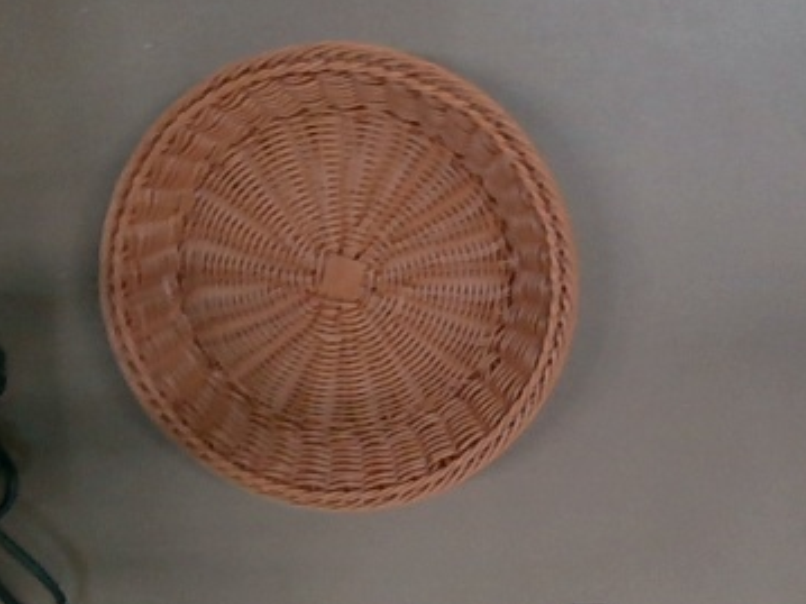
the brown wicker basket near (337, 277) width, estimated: 295 mm
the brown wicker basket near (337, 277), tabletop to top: 51 mm
